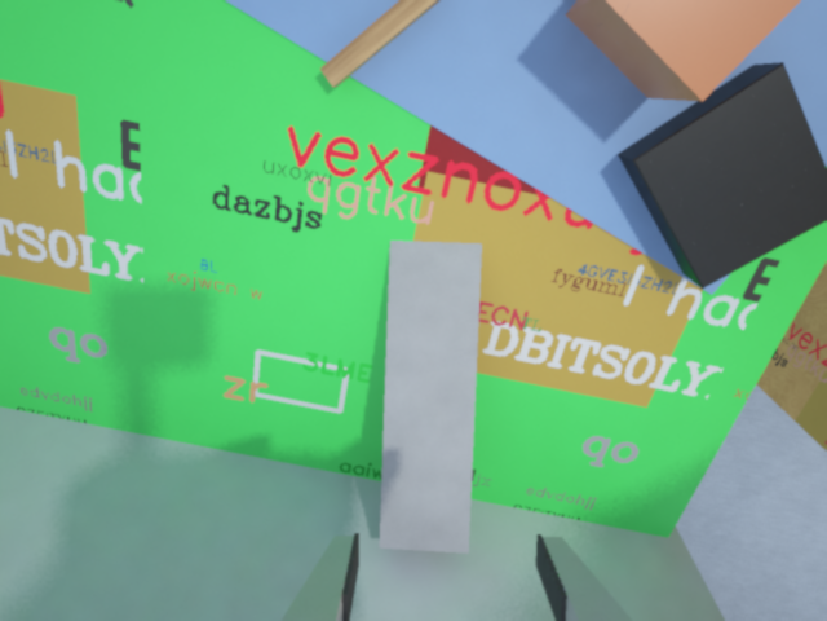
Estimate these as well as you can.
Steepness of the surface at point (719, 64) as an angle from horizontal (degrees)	0
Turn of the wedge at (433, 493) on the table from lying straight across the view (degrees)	89
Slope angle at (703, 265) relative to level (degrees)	0
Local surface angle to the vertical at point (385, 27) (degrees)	90
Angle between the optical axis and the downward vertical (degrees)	24
